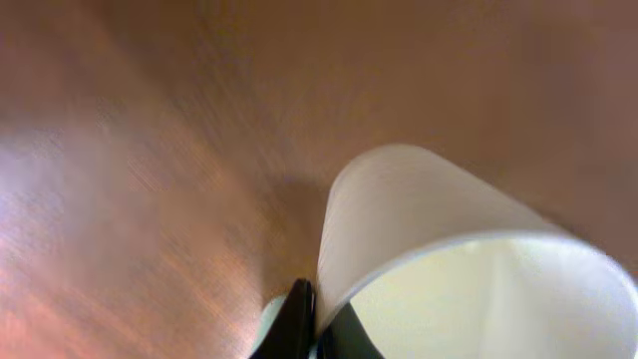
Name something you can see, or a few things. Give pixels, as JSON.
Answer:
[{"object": "cream cup", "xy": [419, 219]}]

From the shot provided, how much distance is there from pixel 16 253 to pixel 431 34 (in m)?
0.380

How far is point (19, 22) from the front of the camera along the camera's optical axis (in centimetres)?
22.7

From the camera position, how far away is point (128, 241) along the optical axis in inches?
10.64

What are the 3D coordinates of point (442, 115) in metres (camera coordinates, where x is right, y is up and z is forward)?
(0.097, 0.052, 0.258)

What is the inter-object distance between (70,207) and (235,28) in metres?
0.197

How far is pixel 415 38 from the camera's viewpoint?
244 millimetres

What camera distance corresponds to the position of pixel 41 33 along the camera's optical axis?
229mm

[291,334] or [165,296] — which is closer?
[291,334]

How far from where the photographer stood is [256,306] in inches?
11.47

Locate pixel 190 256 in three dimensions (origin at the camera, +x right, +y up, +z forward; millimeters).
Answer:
(-111, -65, 276)

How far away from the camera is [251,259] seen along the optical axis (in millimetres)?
280

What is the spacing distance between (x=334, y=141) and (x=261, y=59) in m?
0.082

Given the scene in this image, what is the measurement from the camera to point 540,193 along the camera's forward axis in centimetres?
27.9

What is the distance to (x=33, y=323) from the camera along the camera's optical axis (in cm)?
28.5

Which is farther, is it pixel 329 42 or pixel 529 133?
pixel 529 133

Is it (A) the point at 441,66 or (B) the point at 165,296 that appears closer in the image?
(A) the point at 441,66

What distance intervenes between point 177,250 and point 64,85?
152 millimetres
